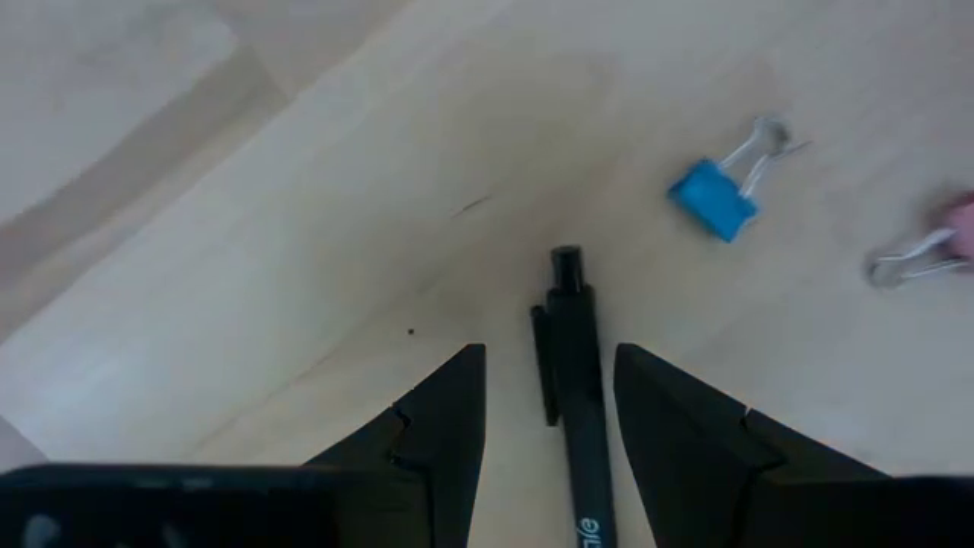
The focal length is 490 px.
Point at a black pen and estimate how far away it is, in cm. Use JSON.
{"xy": [576, 411], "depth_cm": 10.5}
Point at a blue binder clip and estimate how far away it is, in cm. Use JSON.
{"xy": [712, 198], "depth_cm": 9.7}
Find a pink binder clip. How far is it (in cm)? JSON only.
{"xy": [929, 250], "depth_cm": 10.7}
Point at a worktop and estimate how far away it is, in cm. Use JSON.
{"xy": [274, 229], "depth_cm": 9.9}
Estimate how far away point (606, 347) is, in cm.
10.8
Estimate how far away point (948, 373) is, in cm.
11.5
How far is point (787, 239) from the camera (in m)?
0.104
